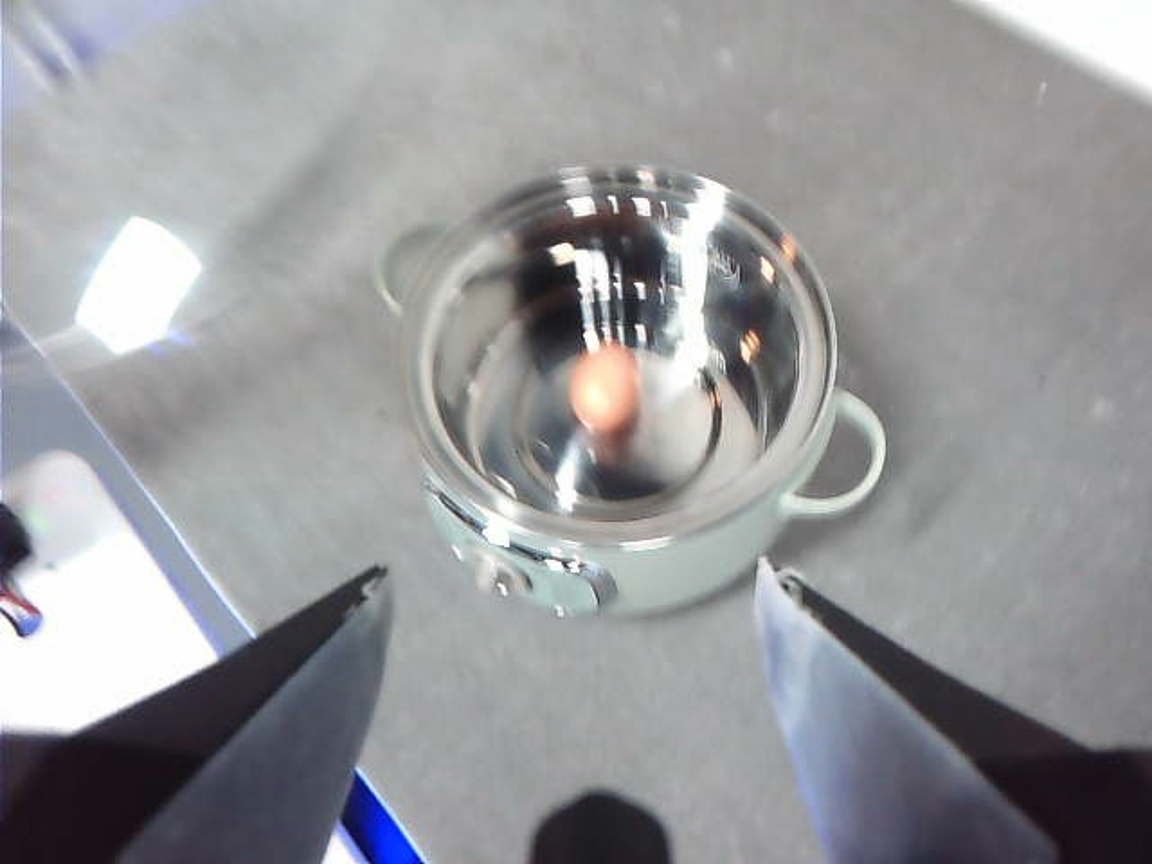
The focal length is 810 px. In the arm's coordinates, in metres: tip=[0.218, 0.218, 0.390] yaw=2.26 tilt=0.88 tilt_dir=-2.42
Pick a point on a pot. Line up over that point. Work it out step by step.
Pot: at (632, 524)
Going straight down, the gripper lands at: (605, 794)
Gap right in the picture ≈ 0.015 m
Gap up in the picture ≈ 0.107 m
Picture right, in the arm's axes = (cos(yaw), sin(yaw)) = (cos(2.26), sin(2.26)) = (-0.636, 0.772)
Picture up, in the arm's axes = (-sin(yaw), cos(yaw)) = (-0.772, -0.636)
Move = gap right × picture right + gap up × picture up = 0.015 × (-0.636, 0.772) + 0.107 × (-0.772, -0.636) = (-0.092, -0.056) m
New position = tip + move = (0.218, 0.218) + (-0.092, -0.056) = (0.126, 0.162) m
Length of the move = √((-0.092)² + (-0.056)²) = 0.108 m
Lined up to begin with (within 0.02 m)? 0.108 ≥ 0.02, so no
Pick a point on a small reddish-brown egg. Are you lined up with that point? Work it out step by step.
Small reddish-brown egg: at (605, 393)
Going straight down, the gripper lands at: (605, 794)
Gap right in the picture ≈ 0.001 m
Gap up in the picture ≈ 0.207 m
Picture right, in the arm's axes = (cos(yaw), sin(yaw)) = (cos(2.26), sin(2.26)) = (-0.636, 0.772)
Picture up, in the arm's axes = (-sin(yaw), cos(yaw)) = (-0.772, -0.636)
Move = gap right × picture right + gap up × picture up = 0.001 × (-0.636, 0.772) + 0.207 × (-0.772, -0.636) = (-0.160, -0.131) m
New position = tip + move = (0.218, 0.218) + (-0.160, -0.131) = (0.058, 0.087) m
Length of the move = √((-0.160)² + (-0.131)²) = 0.207 m
Lined up (within 0.02 m)? 0.207 ≥ 0.02, so no
